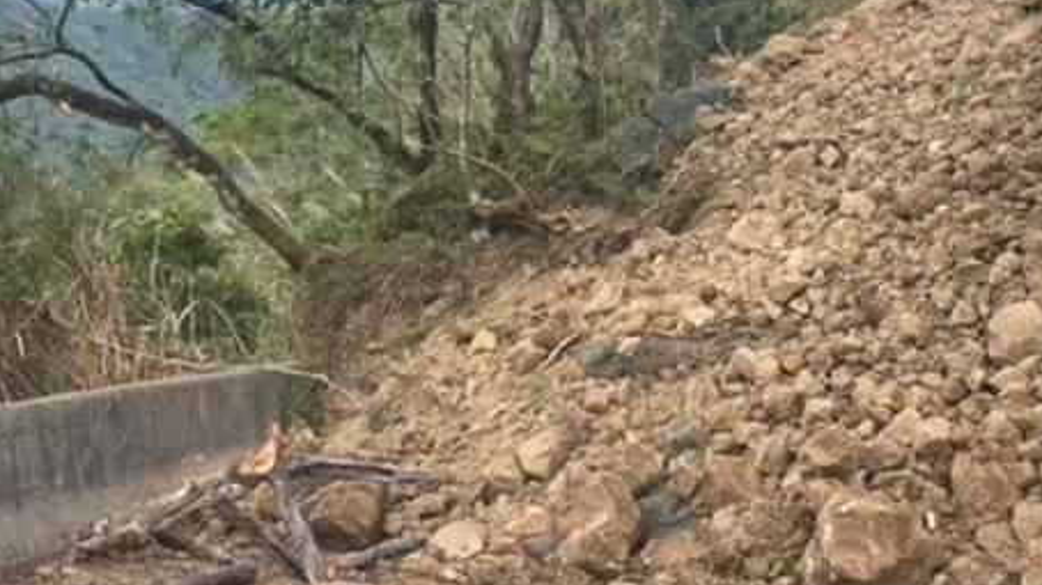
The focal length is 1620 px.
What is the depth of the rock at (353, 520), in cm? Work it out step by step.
Edge pixels: (305, 510), (389, 510)
Physical size ≈ 25.4 cm
Size in pixels = 389 − 305 = 84 px
Depth = focal length × physical size ÷ size in pixels = 1620 × 25.4 ÷ 84 = 489.9 cm
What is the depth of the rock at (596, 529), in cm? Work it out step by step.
Edge pixels: (596, 469), (596, 575)
Physical size ≈ 30.0 cm
Size in pixels = 575 − 469 = 106 px
Depth = focal length × physical size ÷ size in pixels = 1620 × 30.0 ÷ 106 = 458.5 cm
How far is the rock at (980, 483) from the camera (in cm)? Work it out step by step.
Edge pixels: (949, 488), (1019, 488)
Physical size ≈ 19.2 cm
Size in pixels = 1019 − 949 = 70 px
Depth = focal length × physical size ÷ size in pixels = 1620 × 19.2 ÷ 70 = 444.3 cm
